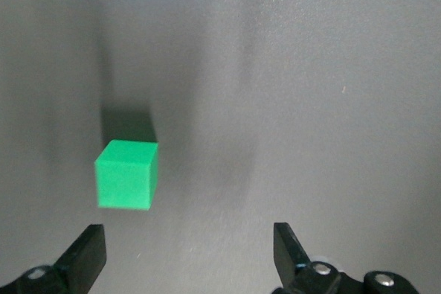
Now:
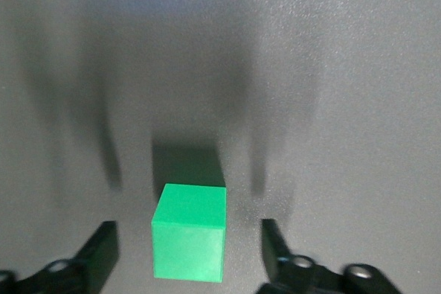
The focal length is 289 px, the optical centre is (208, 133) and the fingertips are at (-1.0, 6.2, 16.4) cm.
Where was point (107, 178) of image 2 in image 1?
[65, 134]
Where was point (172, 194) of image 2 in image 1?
[114, 146]
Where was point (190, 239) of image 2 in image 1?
[125, 174]
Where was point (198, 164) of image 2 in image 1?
[137, 125]
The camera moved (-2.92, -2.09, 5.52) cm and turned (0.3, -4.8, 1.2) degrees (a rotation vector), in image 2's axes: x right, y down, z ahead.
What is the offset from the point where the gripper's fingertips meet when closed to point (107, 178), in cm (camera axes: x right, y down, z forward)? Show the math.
Match in image 1: (65, 134)
Lens distortion: small
Without the rotation = (65, 134) rotated by (-0.3, 4.8, -1.2) degrees = (94, 138)
Disparity in y = 138 - 178 = -40 px
Pixels from centre = 138 - 133 = 5 px
Depth = (focal length * move down - pixels from centre * move ahead) / disparity = (289 * (-2.09) - 5 * 5.52) / (-40) = (-604.01 - 27.6) / (-40) = -631.61 / (-40) = 15.8 cm
Right of the camera = (x - centre x) * depth / focal length = (107 - 208) * 15.8 / 289 = -5.5 cm
Down from the camera = (y - centre y) * depth / focal length = (178 - 133) * 15.8 / 289 = 2.5 cm
From the fingertips = (right, down, depth) - fingertips = (-5.5, 2.5, 15.8) - (-1.0, 6.2, 16.4) = (-4.5, -3.7, -0.6) cm
Would the fingertips close on that exact spot? no
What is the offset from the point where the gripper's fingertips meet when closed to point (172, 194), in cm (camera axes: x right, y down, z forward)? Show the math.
Match in image 1: (114, 146)
Lens distortion: small
Without the rotation = (114, 146) rotated by (-0.3, 4.8, -1.2) degrees = (140, 149)
Disparity in y = 149 - 194 = -45 px
Pixels from centre = 149 - 133 = 16 px
Depth = (focal length * move down - pixels from centre * move ahead) / disparity = (289 * (-2.09) - 16 * 5.52) / (-45) = (-604.01 - 88.32) / (-45) = -692.33 / (-45) = 15.4 cm
Right of the camera = (x - centre x) * depth / focal length = (172 - 208) * 15.4 / 289 = -1.9 cm
Down from the camera = (y - centre y) * depth / focal length = (194 - 133) * 15.4 / 289 = 3.3 cm
From the fingertips = (right, down, depth) - fingertips = (-1.9, 3.3, 15.4) - (-1.0, 6.2, 16.4) = (-0.9, -2.9, -1.0) cm
Would the fingertips close on that exact spot? no
